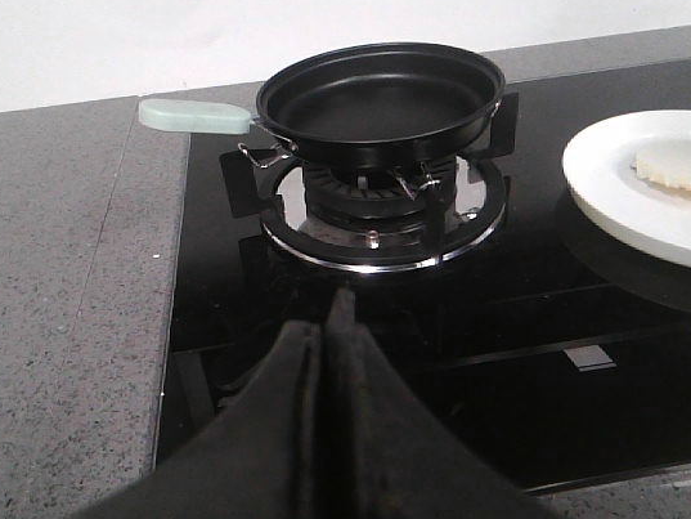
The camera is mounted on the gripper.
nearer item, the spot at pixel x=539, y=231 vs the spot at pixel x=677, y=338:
The spot at pixel x=677, y=338.
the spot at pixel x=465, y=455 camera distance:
8 centimeters.
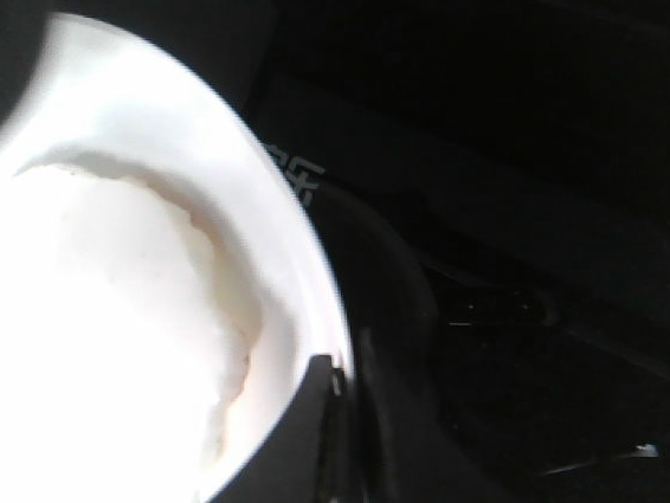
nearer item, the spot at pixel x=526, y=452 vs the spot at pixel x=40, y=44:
The spot at pixel x=40, y=44.
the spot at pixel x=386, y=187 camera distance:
20 centimeters.
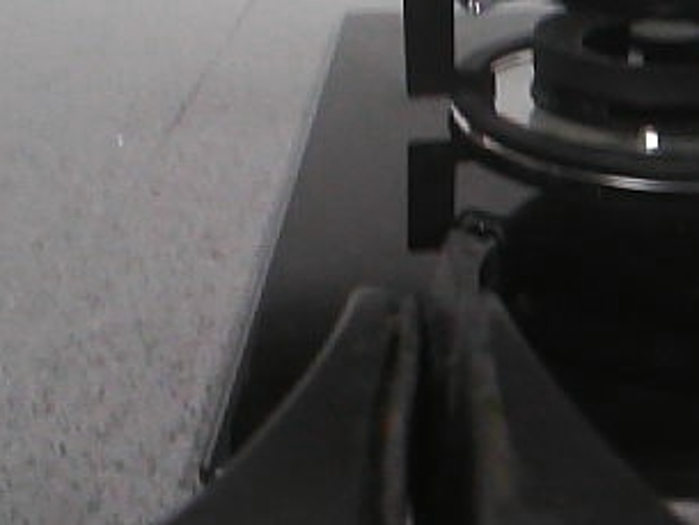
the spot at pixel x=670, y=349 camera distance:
30 centimeters.
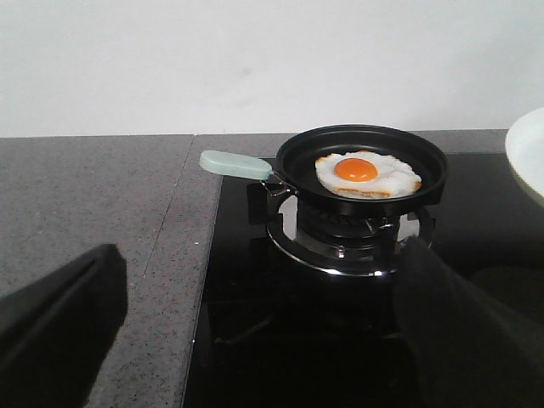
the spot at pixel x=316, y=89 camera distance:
68 centimeters.
